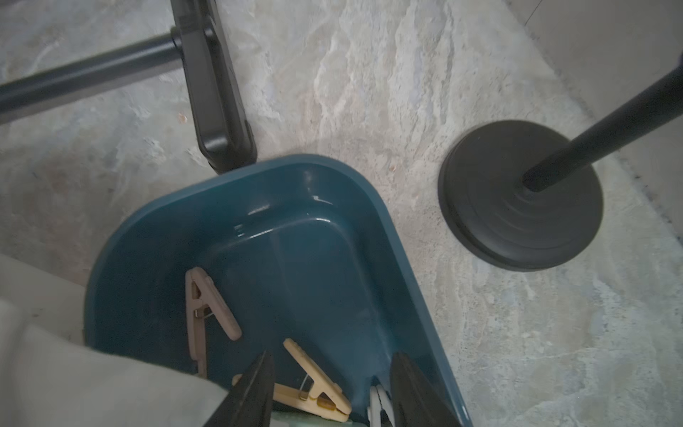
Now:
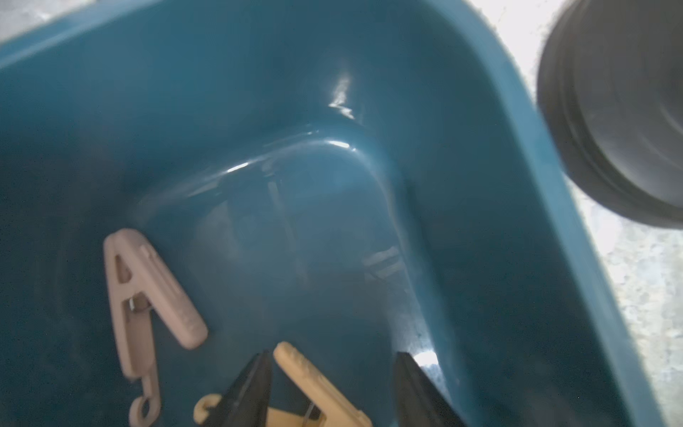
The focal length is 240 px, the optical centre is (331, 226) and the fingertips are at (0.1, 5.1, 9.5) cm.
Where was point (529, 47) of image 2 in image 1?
[432, 168]
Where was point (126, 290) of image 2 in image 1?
[196, 303]
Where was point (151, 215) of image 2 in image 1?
[210, 259]
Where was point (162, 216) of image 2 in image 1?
[216, 260]
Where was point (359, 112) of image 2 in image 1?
[332, 202]
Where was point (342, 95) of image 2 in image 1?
[319, 195]
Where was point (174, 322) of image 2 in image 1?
[224, 323]
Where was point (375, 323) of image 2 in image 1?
[346, 326]
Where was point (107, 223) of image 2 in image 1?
[187, 263]
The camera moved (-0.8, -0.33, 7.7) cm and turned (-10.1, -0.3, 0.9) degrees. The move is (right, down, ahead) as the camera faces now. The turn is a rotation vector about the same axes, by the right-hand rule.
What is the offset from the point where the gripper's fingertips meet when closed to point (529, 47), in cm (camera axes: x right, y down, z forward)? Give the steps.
Same point in image 1: (432, 168)
Lens distortion: small
Corrected for the turn = (432, 168) rotated by (10.1, 0.3, -0.9) degrees = (438, 119)
Shift in x = 438 - 529 = -91 px
Pixels from centre = 438 - 331 = 107 px
Depth = (focal length × move right - pixels from centre × move ahead) / shift = (240 × (-0.8) - 107 × 7.7) / (-91) = (-192 - 823.9) / (-91) = -1015.9 / (-91) = 11.2 cm
Right of the camera ≈ 9.3 cm
Down from the camera ≈ -7.8 cm
Offset = (right, down, depth) - fingertips = (9.3, -7.8, 11.2) - (0.1, 5.1, 9.5) = (9.2, -12.9, 1.7) cm
Would the fingertips close on that exact spot? no
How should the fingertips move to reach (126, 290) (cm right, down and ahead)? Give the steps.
Same point in image 1: (196, 303)
Lens distortion: small
Corrected for the turn = (196, 303) rotated by (10.1, 0.3, -0.9) degrees = (204, 260)
Shift in x = 204 - 126 = 78 px
Pixels from centre = 204 - 331 = -127 px
Depth = (focal length × move right - pixels from centre × move ahead) / shift = (240 × (-0.8) - (-127) × 7.7) / 78 = (-192 - (-977.9)) / 78 = 785.9 / 78 = 10.1 cm
Right of the camera ≈ -8.7 cm
Down from the camera ≈ 2.5 cm
Offset = (right, down, depth) - fingertips = (-8.7, 2.5, 10.1) - (0.1, 5.1, 9.5) = (-8.8, -2.6, 0.6) cm
Would the fingertips close on that exact spot? no
